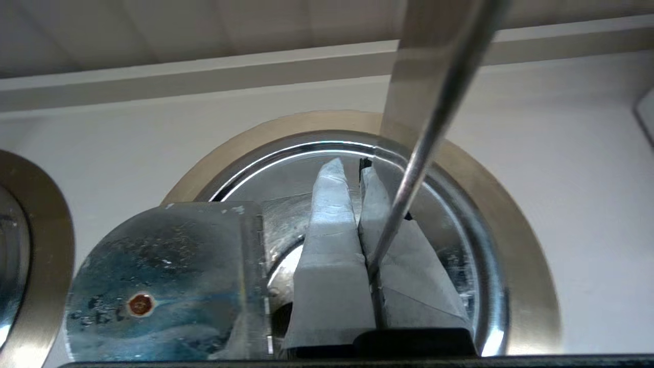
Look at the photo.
Camera-to-surface at column 122, row 183 range?
10.5 inches.
Determine whether the surface at column 587, row 262 is positioned at a distance of less than 21 inches from the camera. Yes or no?
Yes.
What's the camera depth reading for the surface at column 45, row 77?
11.3 inches.
Please identify which of the surface at column 474, row 230 and the surface at column 353, row 53 is nearest the camera.
The surface at column 474, row 230.
